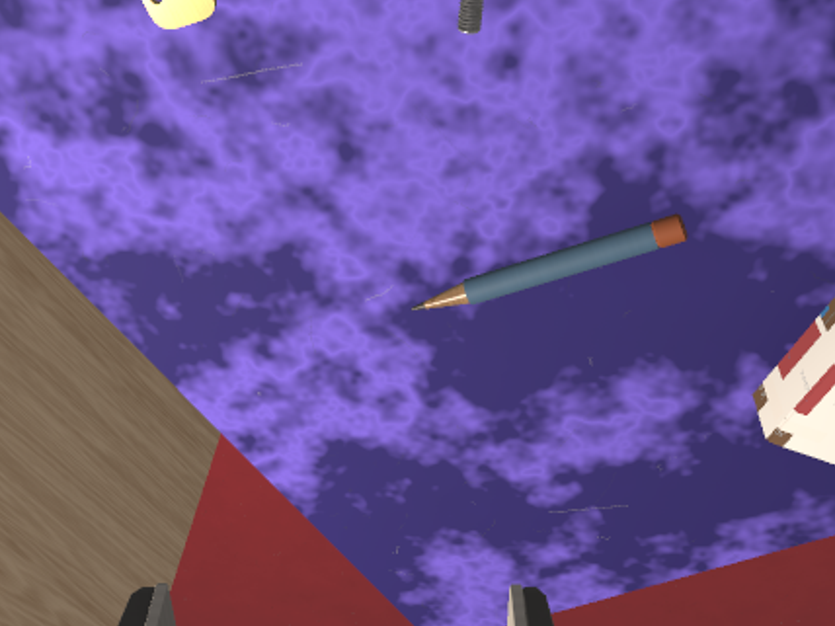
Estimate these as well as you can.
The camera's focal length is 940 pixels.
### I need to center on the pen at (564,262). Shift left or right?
I'd say right.

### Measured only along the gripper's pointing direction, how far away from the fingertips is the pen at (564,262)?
About 214 millimeters along the axis.

